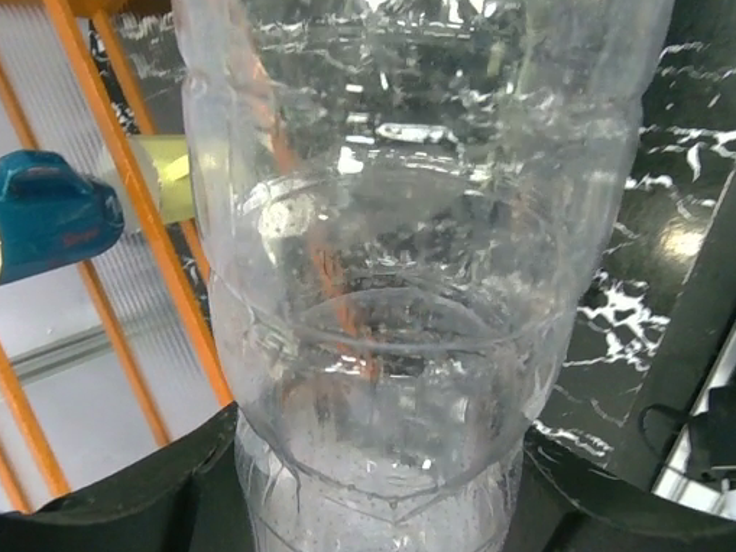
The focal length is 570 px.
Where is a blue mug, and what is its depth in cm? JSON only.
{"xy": [28, 218], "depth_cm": 40.2}
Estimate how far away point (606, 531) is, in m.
0.07
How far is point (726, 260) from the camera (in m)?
0.39
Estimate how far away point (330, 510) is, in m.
0.09
